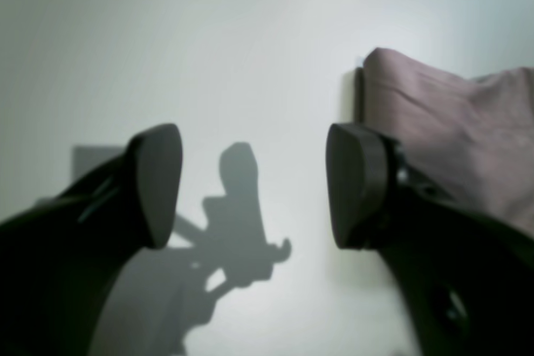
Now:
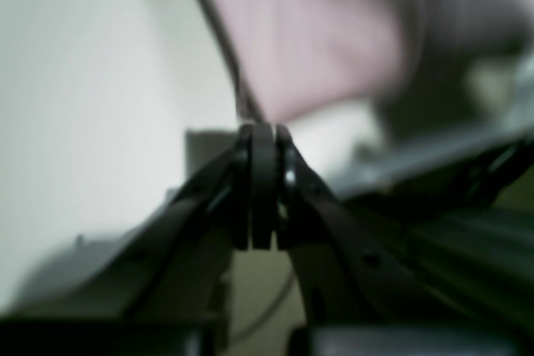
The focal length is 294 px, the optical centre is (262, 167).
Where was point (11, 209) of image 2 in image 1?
out of view
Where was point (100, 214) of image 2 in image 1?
out of view
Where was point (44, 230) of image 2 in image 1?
out of view
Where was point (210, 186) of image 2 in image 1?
on the gripper
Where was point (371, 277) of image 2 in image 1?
on the gripper
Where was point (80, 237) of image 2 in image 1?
out of view
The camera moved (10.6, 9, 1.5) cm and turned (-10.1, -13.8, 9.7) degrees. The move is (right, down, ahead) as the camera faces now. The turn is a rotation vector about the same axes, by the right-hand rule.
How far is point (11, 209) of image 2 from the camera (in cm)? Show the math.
In image 1: out of view, so can't triangulate
Depth ≈ 18.8 cm
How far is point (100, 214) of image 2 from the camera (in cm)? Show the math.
In image 1: out of view, so can't triangulate
Depth ≈ 18.2 cm
